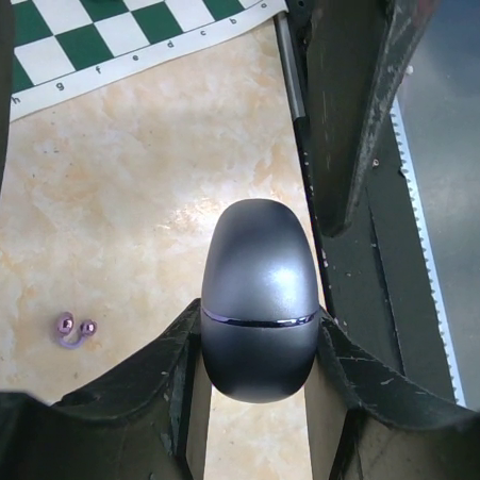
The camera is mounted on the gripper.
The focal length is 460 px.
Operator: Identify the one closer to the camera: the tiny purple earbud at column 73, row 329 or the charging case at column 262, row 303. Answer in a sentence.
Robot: In this photo, of the tiny purple earbud at column 73, row 329 and the charging case at column 262, row 303, the one closer to the camera is the charging case.
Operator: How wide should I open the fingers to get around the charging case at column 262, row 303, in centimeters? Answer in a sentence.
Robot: Side to side, the width of the charging case at column 262, row 303 is about 2.7 cm.
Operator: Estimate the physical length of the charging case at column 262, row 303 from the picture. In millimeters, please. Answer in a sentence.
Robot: Taking its longest dimension, the charging case at column 262, row 303 measures about 52 mm.
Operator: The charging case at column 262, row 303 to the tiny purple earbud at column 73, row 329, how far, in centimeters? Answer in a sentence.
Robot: Taking depth into account, the charging case at column 262, row 303 and the tiny purple earbud at column 73, row 329 are 29.3 cm apart.
